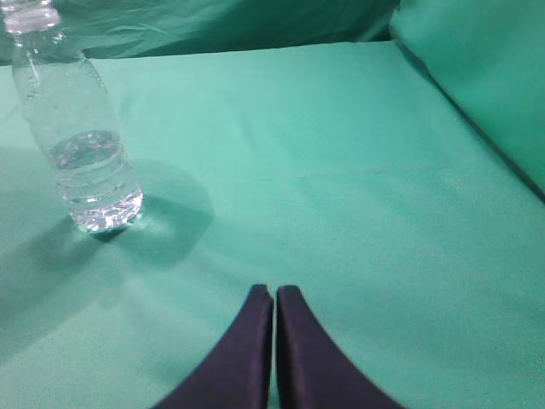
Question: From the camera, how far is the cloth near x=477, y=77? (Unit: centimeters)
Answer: ~41.2cm.

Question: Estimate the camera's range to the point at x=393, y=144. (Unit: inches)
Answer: ~16.1in.

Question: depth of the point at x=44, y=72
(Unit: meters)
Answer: ~0.264m.

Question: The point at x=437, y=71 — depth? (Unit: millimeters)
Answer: ~492mm.

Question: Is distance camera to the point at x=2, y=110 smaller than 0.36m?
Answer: No.

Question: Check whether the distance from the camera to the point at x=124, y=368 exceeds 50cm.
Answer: No.

